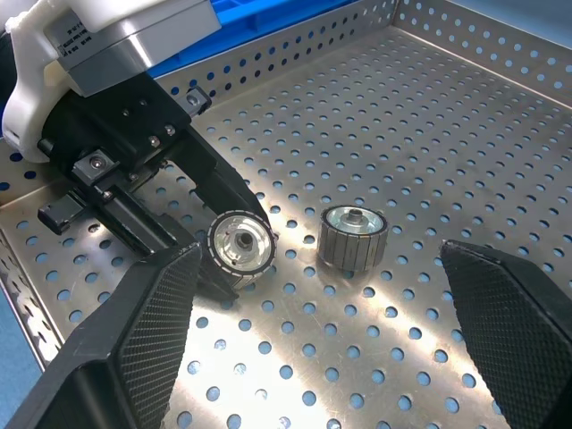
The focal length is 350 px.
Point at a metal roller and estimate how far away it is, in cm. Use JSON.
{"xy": [352, 239], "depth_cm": 18.2}
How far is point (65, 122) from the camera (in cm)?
13.9
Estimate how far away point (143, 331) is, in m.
0.07
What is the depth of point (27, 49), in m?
0.11
